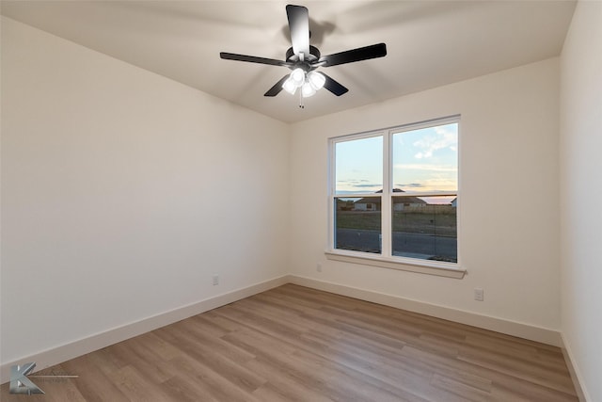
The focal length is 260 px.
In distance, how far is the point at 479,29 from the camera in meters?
2.04

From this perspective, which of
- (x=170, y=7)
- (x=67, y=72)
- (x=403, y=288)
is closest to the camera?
(x=170, y=7)

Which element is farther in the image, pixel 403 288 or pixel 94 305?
pixel 403 288

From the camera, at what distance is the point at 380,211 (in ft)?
11.8

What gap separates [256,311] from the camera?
3.17 meters

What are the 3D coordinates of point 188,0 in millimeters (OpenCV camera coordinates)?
(-764, -1361, 1780)

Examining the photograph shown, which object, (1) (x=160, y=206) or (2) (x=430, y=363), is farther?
(1) (x=160, y=206)

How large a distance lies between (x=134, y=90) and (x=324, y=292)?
3.41 metres

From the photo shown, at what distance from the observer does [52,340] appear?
82.8 inches

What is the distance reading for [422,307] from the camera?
10.1 ft

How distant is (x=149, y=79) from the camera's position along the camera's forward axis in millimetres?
2705

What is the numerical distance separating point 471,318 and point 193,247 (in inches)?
125

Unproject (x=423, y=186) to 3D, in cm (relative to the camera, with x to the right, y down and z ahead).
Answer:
(152, -17, 324)

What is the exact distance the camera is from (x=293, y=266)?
4348 millimetres

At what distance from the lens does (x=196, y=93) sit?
311cm

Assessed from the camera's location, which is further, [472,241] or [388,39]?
[472,241]

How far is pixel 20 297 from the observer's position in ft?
6.48

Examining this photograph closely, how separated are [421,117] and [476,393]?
106 inches

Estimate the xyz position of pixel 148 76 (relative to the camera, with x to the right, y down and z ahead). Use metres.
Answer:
(-1.57, -1.28, 2.70)

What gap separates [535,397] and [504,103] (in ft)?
8.24

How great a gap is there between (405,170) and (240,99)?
2.33 metres

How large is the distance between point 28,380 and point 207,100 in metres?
2.98

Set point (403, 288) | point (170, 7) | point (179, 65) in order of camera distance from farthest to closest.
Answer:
point (403, 288)
point (179, 65)
point (170, 7)
